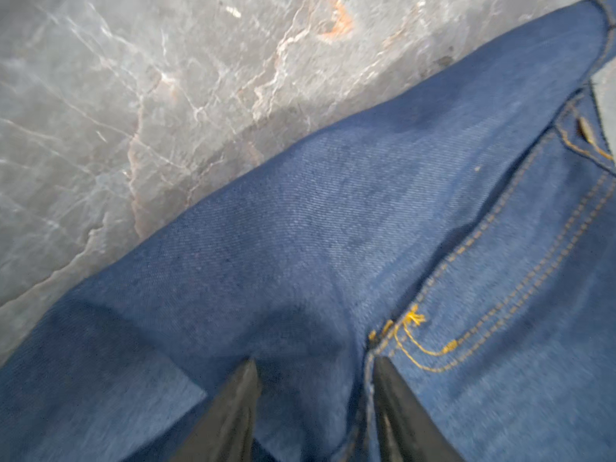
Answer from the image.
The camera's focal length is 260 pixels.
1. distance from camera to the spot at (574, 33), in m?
About 0.128 m from the camera.
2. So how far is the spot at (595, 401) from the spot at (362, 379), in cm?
roughly 13.0 cm
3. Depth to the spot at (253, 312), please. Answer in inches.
About 3.8 in from the camera.
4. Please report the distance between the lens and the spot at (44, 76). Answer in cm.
Roughly 9.0 cm.
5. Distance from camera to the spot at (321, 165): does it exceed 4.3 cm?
yes
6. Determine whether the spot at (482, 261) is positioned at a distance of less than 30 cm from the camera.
yes
